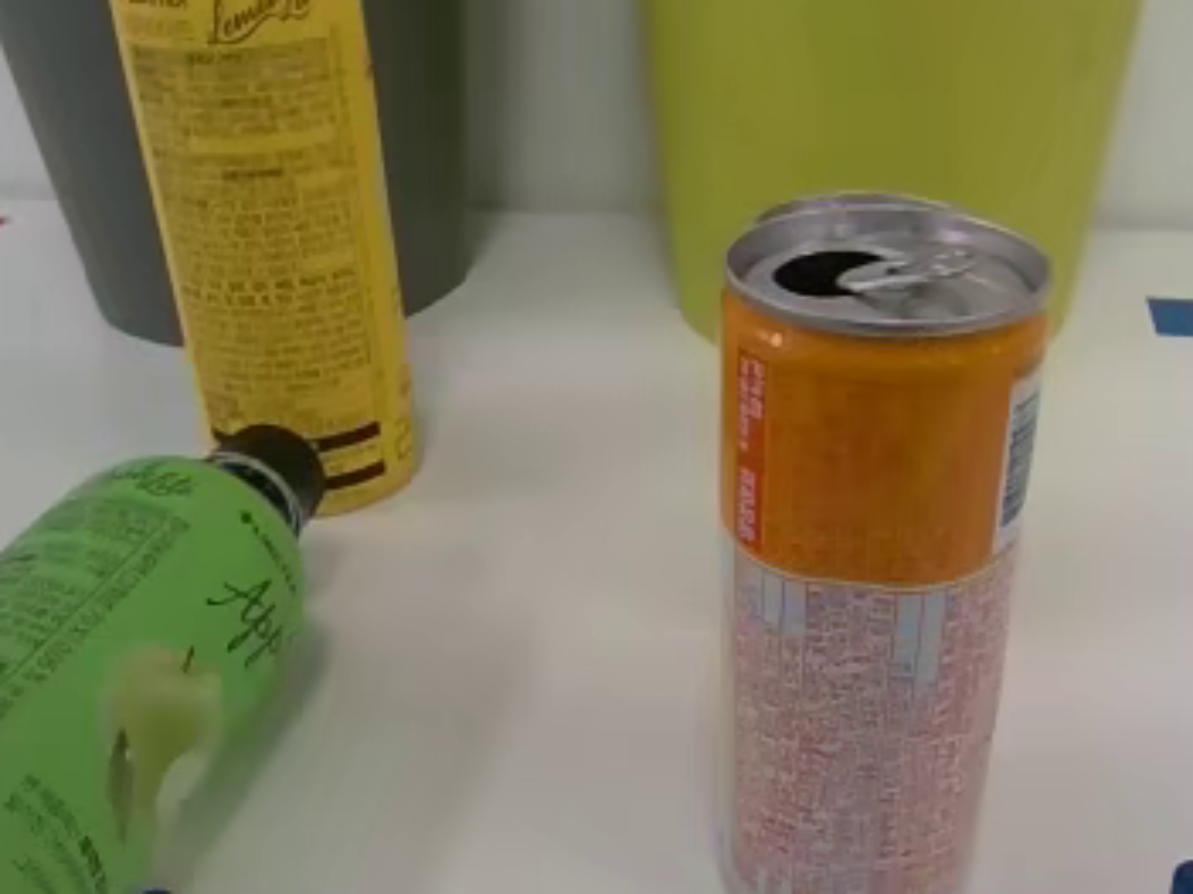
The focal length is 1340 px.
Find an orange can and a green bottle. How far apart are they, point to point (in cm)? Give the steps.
Orange can: pixel (875, 579), depth: about 21.2 cm
Green bottle: pixel (69, 749), depth: about 23.7 cm
Gap in the image plane: about 14.3 cm
Depth gap = 23.7 - 21.2 = 2.5 cm
Distance = sqrt(gap in the image plane^2 + depth gap^2) = sqrt(14.3^2 + 2.5^2) = 14.5 cm
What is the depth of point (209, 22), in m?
0.324
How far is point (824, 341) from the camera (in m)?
0.194
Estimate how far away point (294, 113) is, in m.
0.341
